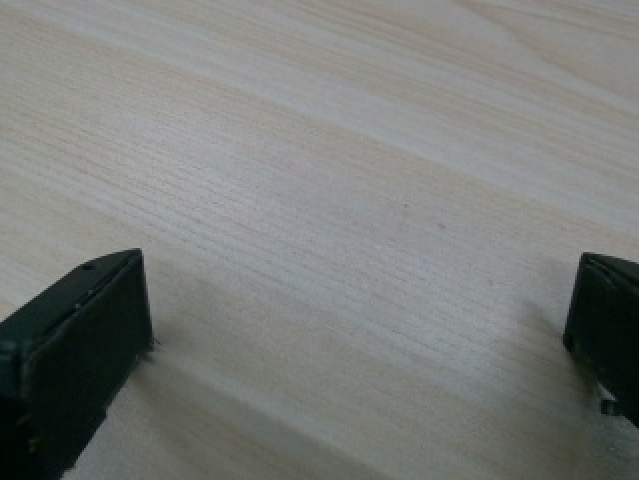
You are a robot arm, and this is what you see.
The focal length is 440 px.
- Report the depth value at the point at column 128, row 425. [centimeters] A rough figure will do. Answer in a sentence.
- Seen from the camera, the point at column 128, row 425 lies at a depth of 9 cm.
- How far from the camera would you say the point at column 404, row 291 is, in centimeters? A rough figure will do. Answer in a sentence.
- The distance from the camera to the point at column 404, row 291 is 11 cm.
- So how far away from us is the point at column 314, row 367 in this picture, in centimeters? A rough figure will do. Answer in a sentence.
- The point at column 314, row 367 has a depth from the camera of 10 cm.
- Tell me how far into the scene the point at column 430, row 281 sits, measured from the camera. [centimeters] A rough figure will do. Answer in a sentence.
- From the lens, the point at column 430, row 281 is about 11 cm away.
